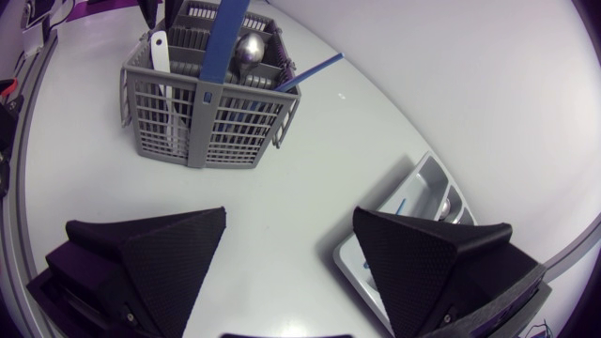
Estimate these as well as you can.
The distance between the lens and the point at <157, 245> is 1.9 in.
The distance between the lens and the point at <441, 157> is 23.0 in.
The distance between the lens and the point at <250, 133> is 8.1 in.
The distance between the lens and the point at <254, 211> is 8.8 in.
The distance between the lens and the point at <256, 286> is 6.9 in.
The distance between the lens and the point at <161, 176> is 7.8 in.
